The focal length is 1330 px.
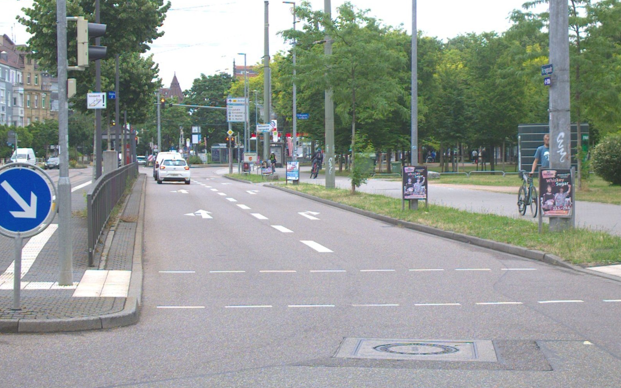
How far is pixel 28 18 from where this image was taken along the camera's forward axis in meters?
28.5

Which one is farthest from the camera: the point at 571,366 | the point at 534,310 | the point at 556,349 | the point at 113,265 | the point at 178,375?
the point at 113,265

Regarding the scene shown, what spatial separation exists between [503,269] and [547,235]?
15.4 feet

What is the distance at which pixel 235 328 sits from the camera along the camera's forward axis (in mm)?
12062

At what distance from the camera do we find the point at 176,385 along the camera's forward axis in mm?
9063

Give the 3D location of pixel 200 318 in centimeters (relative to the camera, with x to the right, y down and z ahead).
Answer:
(-105, 119, 1277)

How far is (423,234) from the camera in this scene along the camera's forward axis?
2632 centimetres

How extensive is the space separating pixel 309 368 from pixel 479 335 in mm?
2419

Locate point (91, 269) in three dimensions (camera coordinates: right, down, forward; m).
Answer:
(-2.88, 0.99, 17.49)

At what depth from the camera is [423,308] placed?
45.1 feet

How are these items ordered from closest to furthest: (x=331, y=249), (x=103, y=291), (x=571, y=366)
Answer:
(x=571, y=366) < (x=103, y=291) < (x=331, y=249)

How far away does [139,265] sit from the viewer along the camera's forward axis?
18.2m

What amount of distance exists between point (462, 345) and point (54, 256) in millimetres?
9350

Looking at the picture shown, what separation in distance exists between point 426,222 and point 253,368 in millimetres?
20107

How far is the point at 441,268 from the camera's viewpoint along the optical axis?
18444mm

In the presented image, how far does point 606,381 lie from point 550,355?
1251 mm

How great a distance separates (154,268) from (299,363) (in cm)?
814

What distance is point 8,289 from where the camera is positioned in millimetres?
15091

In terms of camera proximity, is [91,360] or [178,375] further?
[91,360]

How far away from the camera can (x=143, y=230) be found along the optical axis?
23.5m

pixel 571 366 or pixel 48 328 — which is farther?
pixel 48 328

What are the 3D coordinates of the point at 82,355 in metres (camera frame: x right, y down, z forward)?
(-1.76, 1.24, 10.29)

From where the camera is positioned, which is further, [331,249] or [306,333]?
[331,249]
